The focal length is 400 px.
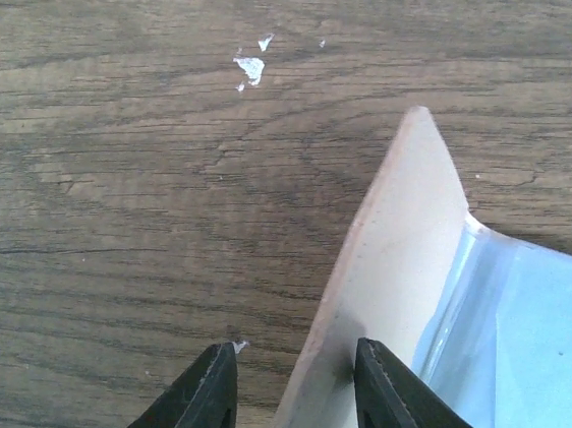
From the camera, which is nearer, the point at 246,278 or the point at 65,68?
the point at 246,278

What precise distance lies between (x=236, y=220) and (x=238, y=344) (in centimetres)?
4.6

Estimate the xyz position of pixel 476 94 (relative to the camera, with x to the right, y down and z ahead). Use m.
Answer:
(0.080, -0.050, 0.165)

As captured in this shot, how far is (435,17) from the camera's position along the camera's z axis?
175 mm

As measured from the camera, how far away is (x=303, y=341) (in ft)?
0.47

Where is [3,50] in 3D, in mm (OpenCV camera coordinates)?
(-125, -73, 179)

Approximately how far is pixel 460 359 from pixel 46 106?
192mm

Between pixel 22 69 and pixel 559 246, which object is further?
pixel 22 69

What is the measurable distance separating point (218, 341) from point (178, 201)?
2.19 inches

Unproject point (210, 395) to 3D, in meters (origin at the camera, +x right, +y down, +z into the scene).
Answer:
(-0.014, 0.033, 0.071)

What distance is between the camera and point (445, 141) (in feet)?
0.52

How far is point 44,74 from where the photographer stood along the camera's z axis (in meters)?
0.17

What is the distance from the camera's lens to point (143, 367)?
0.14m

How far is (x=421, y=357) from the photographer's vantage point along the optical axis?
0.439ft

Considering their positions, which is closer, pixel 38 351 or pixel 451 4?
pixel 38 351

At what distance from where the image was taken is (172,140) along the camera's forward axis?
164 mm

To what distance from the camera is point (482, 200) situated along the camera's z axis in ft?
0.50

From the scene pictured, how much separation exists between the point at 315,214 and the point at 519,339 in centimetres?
8.4

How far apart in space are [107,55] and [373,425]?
0.18m

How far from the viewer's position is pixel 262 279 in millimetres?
149

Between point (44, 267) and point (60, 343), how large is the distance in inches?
1.16
